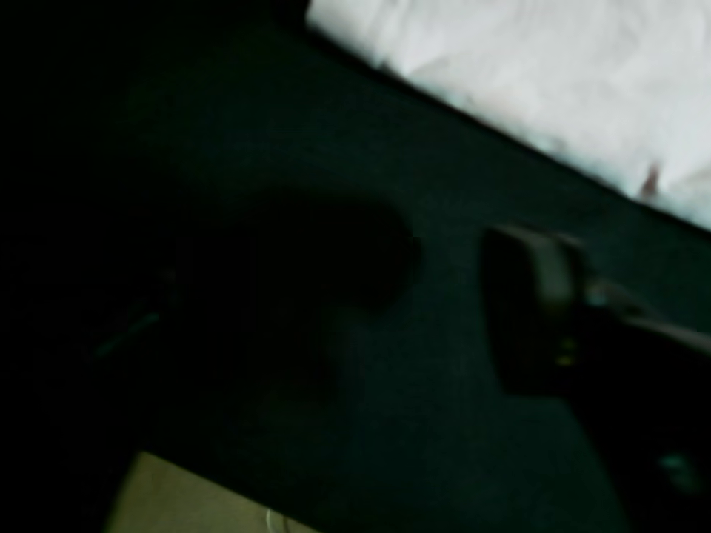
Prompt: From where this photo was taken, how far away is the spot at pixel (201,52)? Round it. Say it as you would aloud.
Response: Fourteen centimetres

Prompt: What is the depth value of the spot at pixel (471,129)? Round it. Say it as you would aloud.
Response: Fourteen centimetres

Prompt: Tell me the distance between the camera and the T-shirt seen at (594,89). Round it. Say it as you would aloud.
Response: Fourteen centimetres

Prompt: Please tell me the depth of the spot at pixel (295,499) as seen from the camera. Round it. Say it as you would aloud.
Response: Fourteen centimetres

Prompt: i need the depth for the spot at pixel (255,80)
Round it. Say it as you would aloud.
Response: Fourteen centimetres

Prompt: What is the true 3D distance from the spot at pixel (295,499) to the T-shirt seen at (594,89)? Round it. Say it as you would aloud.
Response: Eighteen centimetres

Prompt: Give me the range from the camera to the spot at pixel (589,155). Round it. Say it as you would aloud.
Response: Fourteen centimetres

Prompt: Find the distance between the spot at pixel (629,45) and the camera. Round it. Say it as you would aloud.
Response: Fourteen centimetres

